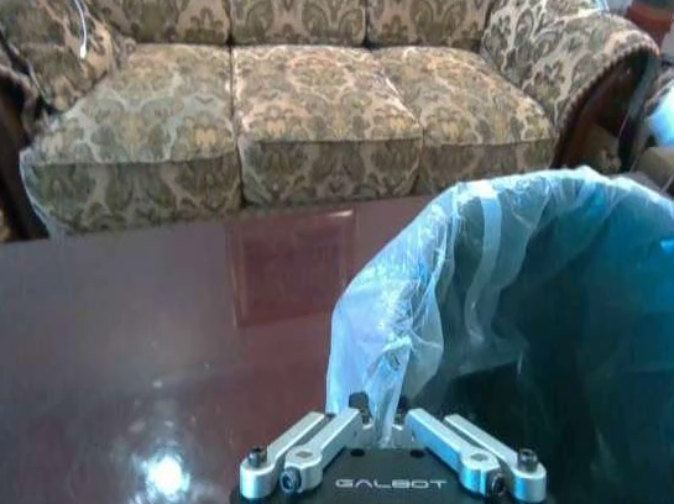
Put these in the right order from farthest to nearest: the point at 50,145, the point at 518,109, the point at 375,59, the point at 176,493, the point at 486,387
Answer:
the point at 375,59
the point at 518,109
the point at 50,145
the point at 176,493
the point at 486,387

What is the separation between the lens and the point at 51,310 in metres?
0.623

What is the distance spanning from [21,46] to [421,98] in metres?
1.110

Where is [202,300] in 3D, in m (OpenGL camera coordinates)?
(-0.216, -0.058, -0.654)

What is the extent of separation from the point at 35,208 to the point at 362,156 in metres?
0.877

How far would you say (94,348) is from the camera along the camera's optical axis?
0.582 meters

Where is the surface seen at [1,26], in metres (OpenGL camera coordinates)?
(-0.818, 0.413, -1.033)

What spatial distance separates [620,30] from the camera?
126.8cm

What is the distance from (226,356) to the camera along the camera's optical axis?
0.587m

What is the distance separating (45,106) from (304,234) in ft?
2.621

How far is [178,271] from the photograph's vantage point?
2.287 ft

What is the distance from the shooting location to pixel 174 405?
530 millimetres

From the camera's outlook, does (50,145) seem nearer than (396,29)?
Yes

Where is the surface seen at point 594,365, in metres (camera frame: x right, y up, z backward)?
(0.188, -0.062, -0.281)

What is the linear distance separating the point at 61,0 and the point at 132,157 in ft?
1.362

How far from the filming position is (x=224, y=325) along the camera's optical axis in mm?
624

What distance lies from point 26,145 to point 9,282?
525mm

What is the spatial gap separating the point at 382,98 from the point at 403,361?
3.851 ft

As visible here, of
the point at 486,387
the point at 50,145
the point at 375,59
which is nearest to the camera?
the point at 486,387

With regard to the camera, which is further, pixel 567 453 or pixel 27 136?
pixel 27 136

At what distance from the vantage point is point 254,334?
0.617m

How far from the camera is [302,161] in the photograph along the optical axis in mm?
1150

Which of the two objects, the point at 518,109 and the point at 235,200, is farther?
the point at 518,109
